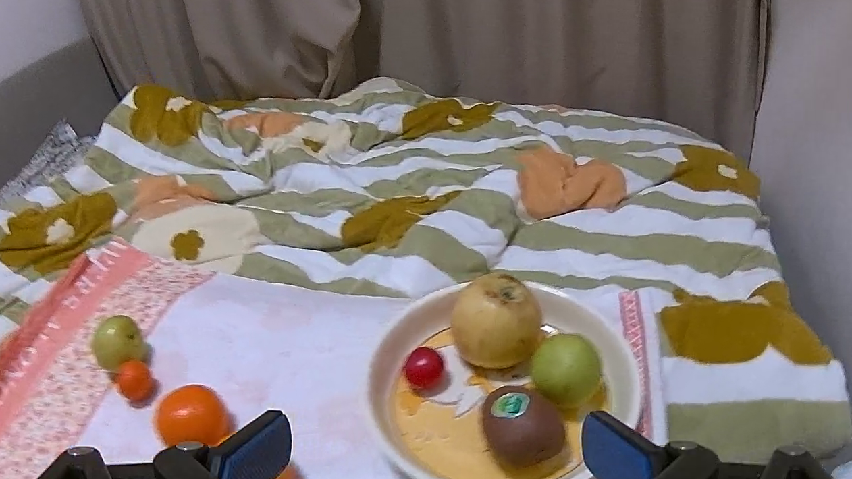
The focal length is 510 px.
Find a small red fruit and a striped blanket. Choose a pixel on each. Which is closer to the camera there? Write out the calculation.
Small red fruit: pixel (424, 368), depth ≈ 36.8 cm
Striped blanket: pixel (390, 189), depth ≈ 97.0 cm
Comparison: 36.8 < 97.0
Closer to the camera: small red fruit
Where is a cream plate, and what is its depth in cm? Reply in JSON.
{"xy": [427, 317], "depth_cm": 41.3}
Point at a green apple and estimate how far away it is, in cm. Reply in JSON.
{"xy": [116, 341], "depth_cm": 39.3}
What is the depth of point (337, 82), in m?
1.41
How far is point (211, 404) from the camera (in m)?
0.34
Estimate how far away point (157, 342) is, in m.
0.45
